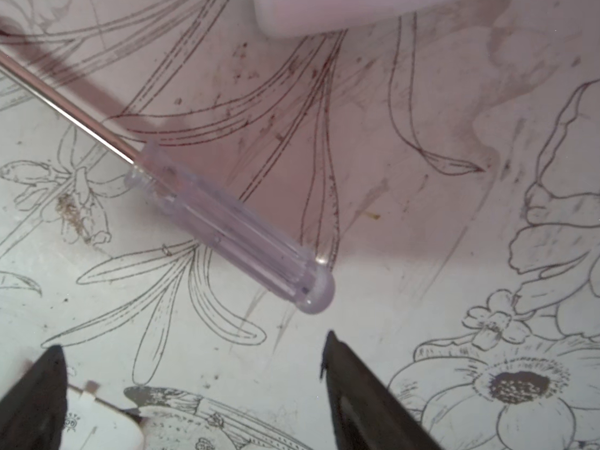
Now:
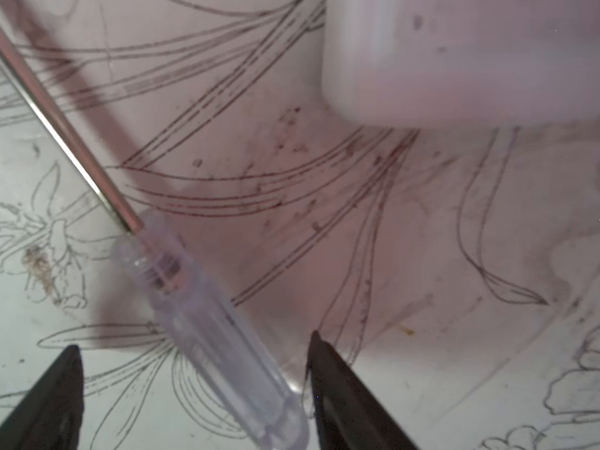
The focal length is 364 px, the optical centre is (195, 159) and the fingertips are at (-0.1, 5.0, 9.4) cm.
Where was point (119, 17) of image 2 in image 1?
[103, 1]
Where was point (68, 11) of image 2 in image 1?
[67, 3]
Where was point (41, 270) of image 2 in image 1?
[72, 214]
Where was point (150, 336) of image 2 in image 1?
[166, 258]
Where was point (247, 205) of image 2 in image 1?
[223, 129]
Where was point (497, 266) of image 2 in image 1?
[432, 144]
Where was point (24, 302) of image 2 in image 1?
[62, 245]
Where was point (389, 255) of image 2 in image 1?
[342, 151]
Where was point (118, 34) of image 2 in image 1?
[105, 13]
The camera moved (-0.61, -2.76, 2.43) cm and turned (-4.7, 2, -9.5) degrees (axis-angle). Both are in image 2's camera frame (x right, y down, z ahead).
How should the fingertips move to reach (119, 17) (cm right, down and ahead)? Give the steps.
Match in image 1: (103, 1)
Lens distortion: small
Without the rotation = (103, 1) rotated by (4.7, -2, 9.5) degrees = (117, -52)
Parallax in y = -52 − 17 = -69 px
Pixels from centre = -52 − 159 = -211 px
Depth = (focal length × move down − pixels from centre × move ahead) ÷ parallax = (364 × (-2.76) − (-211) × 2.43) ÷ (-69) = (-1004.64 − (-512.73)) ÷ (-69) = -491.91 ÷ (-69) = 7.1 cm
Right of the camera ≈ -1.5 cm
Down from the camera ≈ -2.6 cm
Offset = (right, down, depth) − fingertips = (-1.5, -2.6, 7.1) − (-0.1, 5.0, 9.4) = (-1.4, -7.6, -2.3) cm
Would the fingertips close on that exact spot? no
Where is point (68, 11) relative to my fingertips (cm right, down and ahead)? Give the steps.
Match in image 1: (67, 3)
Lens distortion: small
Without the rotation = (67, 3) rotated by (4.7, -2, 9.5) degrees = (79, -57)
Parallax in y = -57 − 11 = -68 px
Pixels from centre = -57 − 159 = -216 px
Depth = (focal length × move down − pixels from centre × move ahead) ÷ parallax = (364 × (-2.76) − (-216) × 2.43) ÷ (-68) = (-1004.64 − (-524.88)) ÷ (-68) = -479.76 ÷ (-68) = 7.1 cm
Right of the camera = (x − centre x) × depth ÷ focal length = (68 − 195) × 7.1 ÷ 364 = -2.5 cm
Down from the camera = (y − centre y) × depth ÷ focal length = (11 − 159) × 7.1 ÷ 364 = -2.9 cm
Offset = (right, down, depth) − fingertips = (-2.5, -2.9, 7.1) − (-0.1, 5.0, 9.4) = (-2.4, -7.9, -2.3) cm
Would the fingertips close on that exact spot? no
